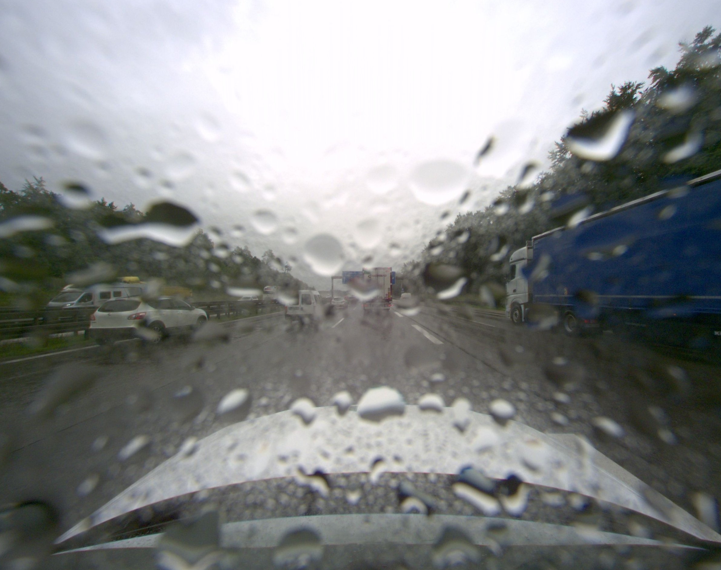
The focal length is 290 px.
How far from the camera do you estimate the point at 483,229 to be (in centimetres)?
5389

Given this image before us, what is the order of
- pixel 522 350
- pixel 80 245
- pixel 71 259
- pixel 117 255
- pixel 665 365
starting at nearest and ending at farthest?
1. pixel 665 365
2. pixel 522 350
3. pixel 71 259
4. pixel 80 245
5. pixel 117 255

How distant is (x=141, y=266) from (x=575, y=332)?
2996 inches

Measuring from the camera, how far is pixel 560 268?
1070 centimetres

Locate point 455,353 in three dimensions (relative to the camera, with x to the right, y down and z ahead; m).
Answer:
(2.47, 1.77, 7.52)

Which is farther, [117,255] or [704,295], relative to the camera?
[117,255]

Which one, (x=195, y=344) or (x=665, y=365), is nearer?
(x=665, y=365)

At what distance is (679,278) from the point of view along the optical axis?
6.43 metres

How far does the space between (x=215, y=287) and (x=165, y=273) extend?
11363 mm

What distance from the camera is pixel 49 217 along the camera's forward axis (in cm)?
4930

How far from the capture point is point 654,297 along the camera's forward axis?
6.98m

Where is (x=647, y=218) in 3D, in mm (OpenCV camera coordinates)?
(7233, -1641, 7241)

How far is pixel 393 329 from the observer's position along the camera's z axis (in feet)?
84.0

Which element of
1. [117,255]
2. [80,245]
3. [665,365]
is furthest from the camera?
[117,255]

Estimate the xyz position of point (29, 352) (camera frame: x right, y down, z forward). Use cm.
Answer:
(-961, 195, 883)

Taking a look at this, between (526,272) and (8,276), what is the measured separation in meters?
55.9

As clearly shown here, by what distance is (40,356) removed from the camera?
26.5 feet

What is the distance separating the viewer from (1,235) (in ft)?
130

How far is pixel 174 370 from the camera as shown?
10620mm

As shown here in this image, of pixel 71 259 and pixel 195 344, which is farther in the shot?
pixel 71 259

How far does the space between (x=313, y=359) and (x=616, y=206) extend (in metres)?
13.6

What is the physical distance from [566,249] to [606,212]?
202 cm

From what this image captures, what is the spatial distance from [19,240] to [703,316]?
2511 inches
